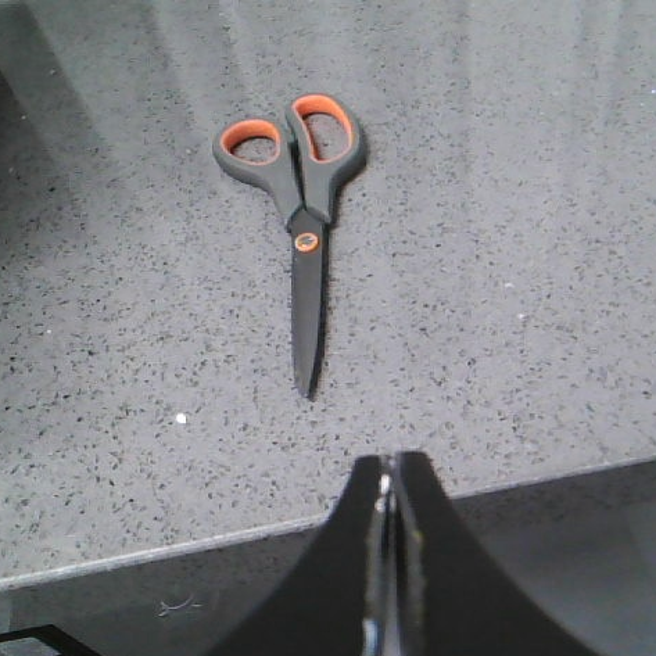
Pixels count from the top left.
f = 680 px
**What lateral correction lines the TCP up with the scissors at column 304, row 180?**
Left 4.0 cm

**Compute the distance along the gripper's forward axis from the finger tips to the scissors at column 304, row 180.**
24.3 cm

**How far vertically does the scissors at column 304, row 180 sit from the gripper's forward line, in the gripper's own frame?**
Up 1.6 cm

